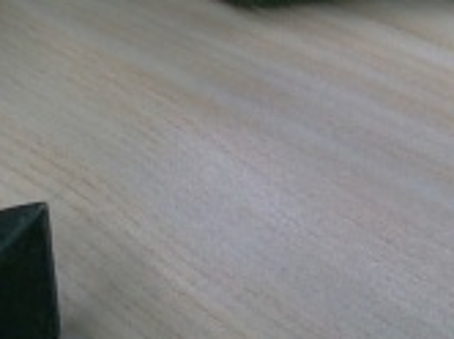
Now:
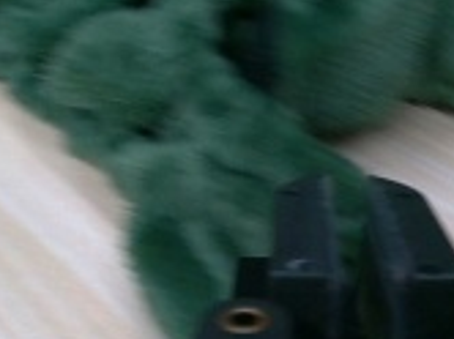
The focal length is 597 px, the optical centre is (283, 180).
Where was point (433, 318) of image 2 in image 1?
on the gripper
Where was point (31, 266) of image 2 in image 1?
out of view
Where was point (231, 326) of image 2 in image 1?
on the gripper
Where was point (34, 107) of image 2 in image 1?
out of view
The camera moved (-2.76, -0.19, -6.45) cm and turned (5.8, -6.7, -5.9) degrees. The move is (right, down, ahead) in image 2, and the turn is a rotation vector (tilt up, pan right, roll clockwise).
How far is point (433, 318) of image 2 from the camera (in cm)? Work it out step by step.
In image 1: it moves with the camera, so can't triangulate
Depth ≈ 7.3 cm
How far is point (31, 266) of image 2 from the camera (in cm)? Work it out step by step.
In image 1: out of view, so can't triangulate
Depth ≈ 17.3 cm
